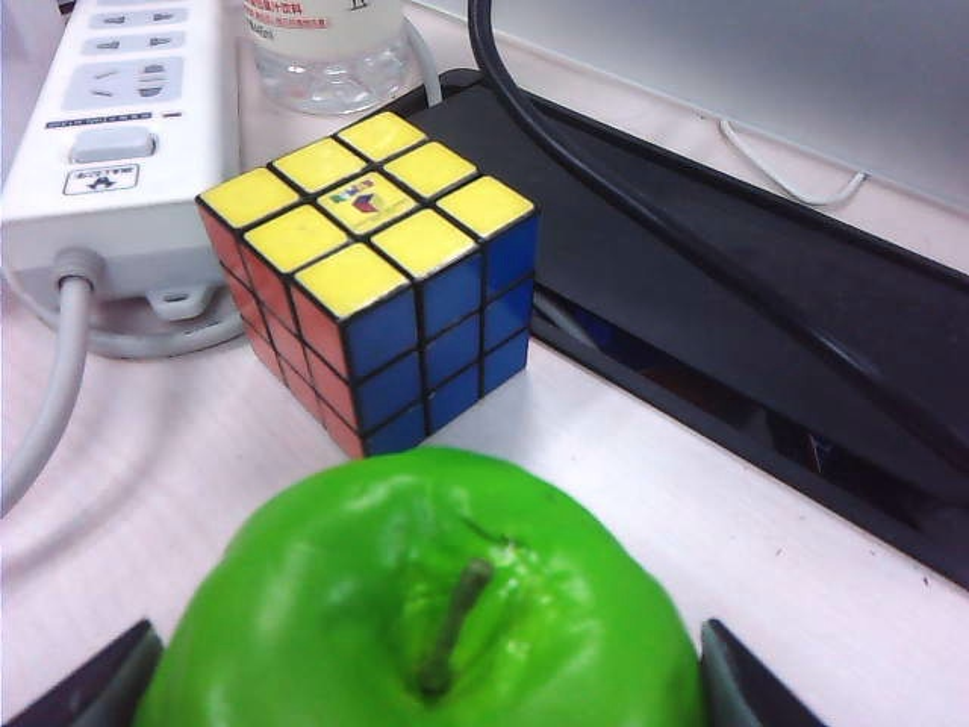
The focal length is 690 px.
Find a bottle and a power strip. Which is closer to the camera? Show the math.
Bottle: at (330, 56), depth: about 27.0 cm
Power strip: at (132, 129), depth: about 20.0 cm
Depths: 20.0 < 27.0
Closer: power strip
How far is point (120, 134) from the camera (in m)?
0.198
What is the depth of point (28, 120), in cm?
22.7
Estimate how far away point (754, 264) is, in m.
0.227
